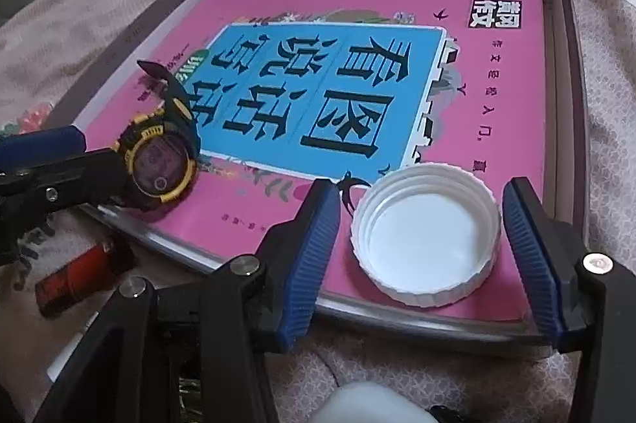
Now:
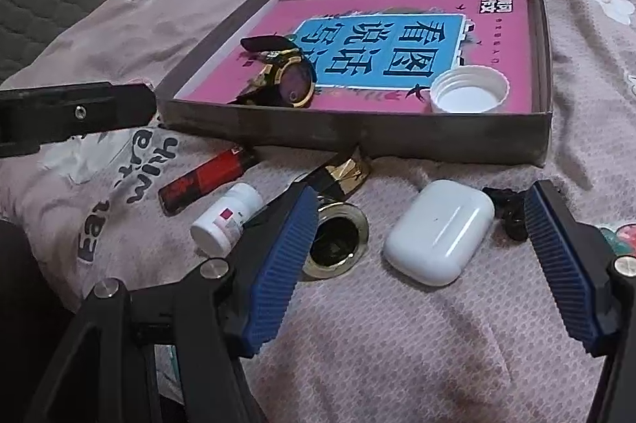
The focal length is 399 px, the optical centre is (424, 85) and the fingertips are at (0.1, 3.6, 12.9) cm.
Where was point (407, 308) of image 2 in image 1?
out of view
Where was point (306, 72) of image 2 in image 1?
[178, 146]
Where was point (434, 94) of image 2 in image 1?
[364, 218]
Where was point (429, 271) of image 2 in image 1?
out of view
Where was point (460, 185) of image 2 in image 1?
[395, 398]
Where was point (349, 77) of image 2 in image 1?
[251, 143]
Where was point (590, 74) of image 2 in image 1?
out of view
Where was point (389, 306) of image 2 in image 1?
out of view
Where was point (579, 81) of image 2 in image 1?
[627, 194]
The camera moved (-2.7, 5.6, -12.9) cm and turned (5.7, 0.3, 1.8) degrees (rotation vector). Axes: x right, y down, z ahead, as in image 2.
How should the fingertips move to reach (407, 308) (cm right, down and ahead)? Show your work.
In image 1: out of view, so can't triangulate
Estimated depth ~ 17.1 cm
Right of the camera ~ -0.8 cm
Down from the camera ~ 10.8 cm
From the fingertips = (right, down, depth) - fingertips = (-0.8, 10.8, 17.1) - (0.1, 3.6, 12.9) = (-0.9, 7.2, 4.2) cm
Between the fingers? no
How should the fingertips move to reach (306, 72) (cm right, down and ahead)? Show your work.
In image 1: (178, 146)
Lens distortion: too large to triangulate
Estimated depth ~ 28.0 cm
Right of the camera ~ -8.6 cm
Down from the camera ~ -1.0 cm
From the fingertips = (right, down, depth) - fingertips = (-8.6, -1.0, 28.0) - (0.1, 3.6, 12.9) = (-8.7, -4.6, 15.1) cm
Between the fingers? no
